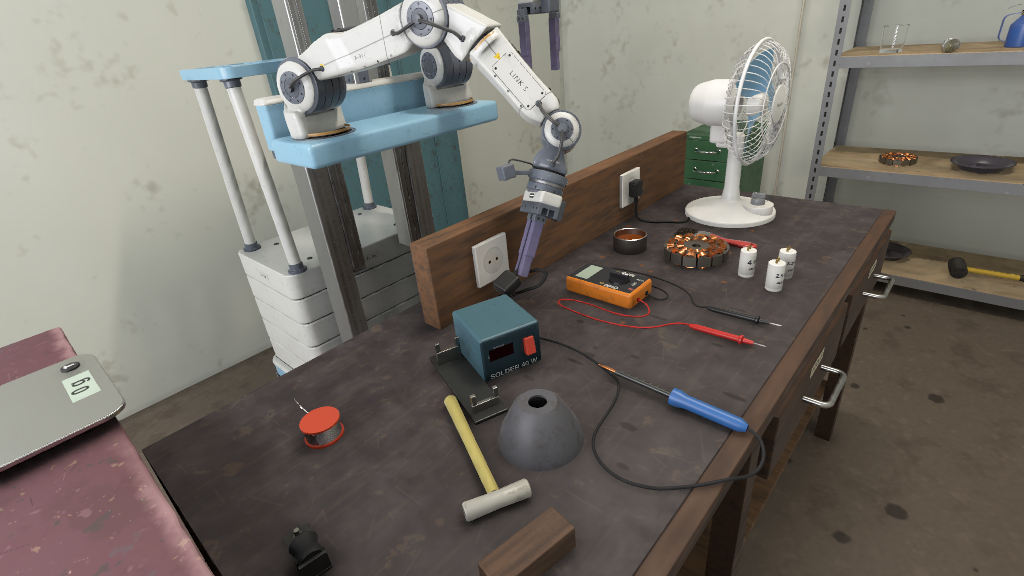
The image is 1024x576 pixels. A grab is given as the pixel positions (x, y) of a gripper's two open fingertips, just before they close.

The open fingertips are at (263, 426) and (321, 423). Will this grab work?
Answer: No

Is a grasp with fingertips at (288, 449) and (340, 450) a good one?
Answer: No

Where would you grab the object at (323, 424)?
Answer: [[296, 442], [349, 421]]

